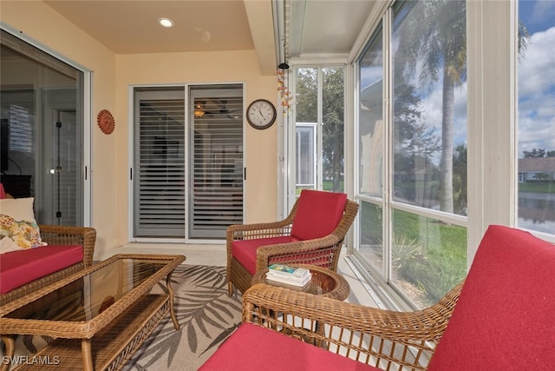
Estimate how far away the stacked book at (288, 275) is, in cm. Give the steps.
Edges: (267, 271), (311, 279)
Real size ~ 21.4 cm
Apparent size = sqrt((311 - 267)**2 + (279 - 271)**2) = 45 px
Focal length ~ 240 px
Depth = focal length * real size / apparent size = 240 * 21.4 / 45 = 114.1 cm
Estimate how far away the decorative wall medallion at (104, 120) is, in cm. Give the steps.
Edges: (106, 109), (106, 135)
Real size ~ 35.0 cm
Apparent size = 135 - 109 = 26 px
Depth = focal length * real size / apparent size = 240 * 35.0 / 26 = 323.1 cm
